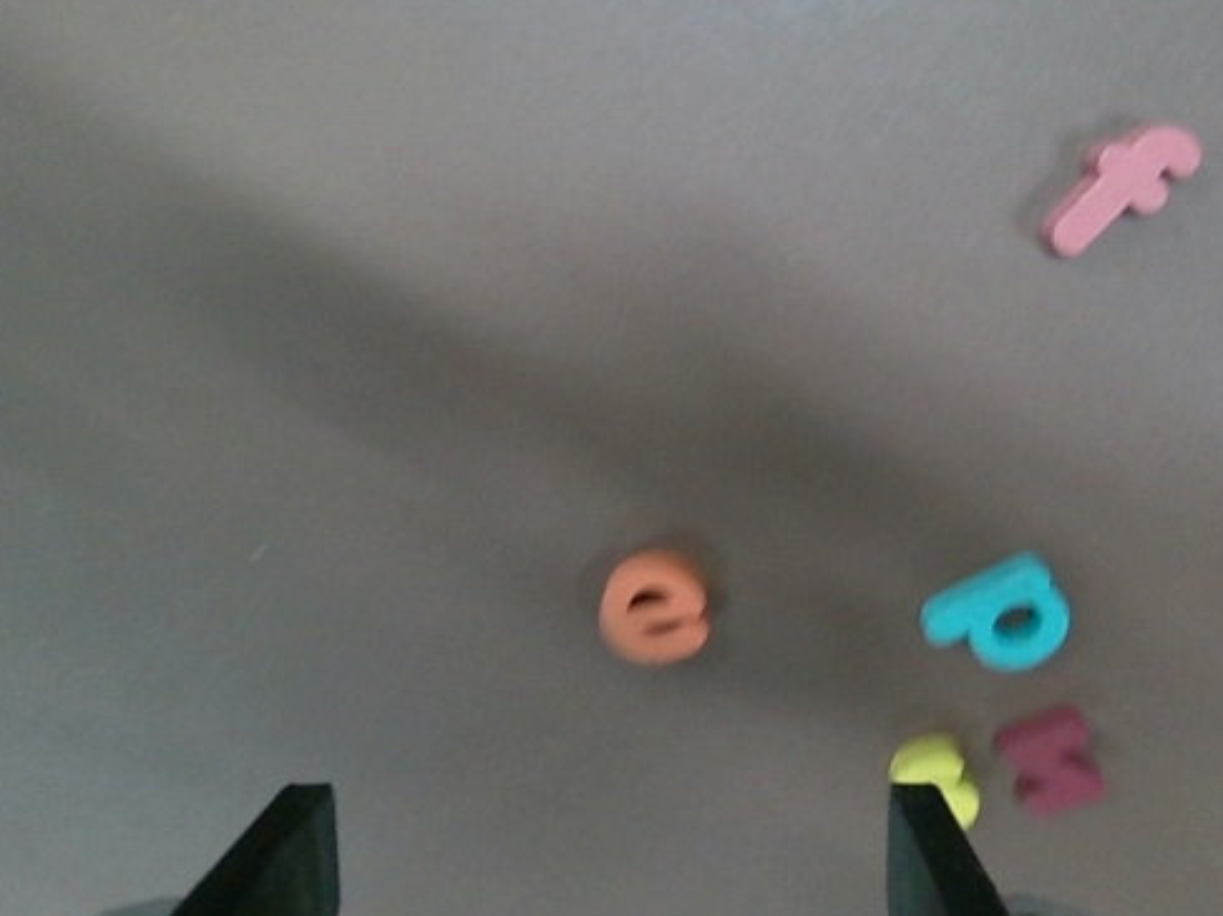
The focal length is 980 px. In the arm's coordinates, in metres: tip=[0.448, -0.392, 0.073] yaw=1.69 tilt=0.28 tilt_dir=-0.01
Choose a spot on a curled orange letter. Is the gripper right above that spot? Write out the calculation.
Curled orange letter: at (653, 605)
Going straight down, the gripper lands at: (641, 591)
Offset right in the image ≈ 0.003 m
Offset up in the image ≈ -0.003 m
Image right, in the arm's axes = (cos(yaw), sin(yaw)) = (cos(1.69), sin(1.69)) = (-0.119, 0.993)
Image up, in the arm's axes = (-sin(yaw), cos(yaw)) = (-0.993, -0.119)
Move = offset right · image right + offset up · image up = 0.003 · (-0.119, 0.993) + (-0.003) · (-0.993, -0.119) = (0.003, 0.003) m
New position = tip + move = (0.448, -0.392) + (0.003, 0.003) = (0.451, -0.389) m
Length of the move = √(0.003² + 0.003²) = 0.004 m
Lined up (within 0.02 m)? 0.004 < 0.02, so yes
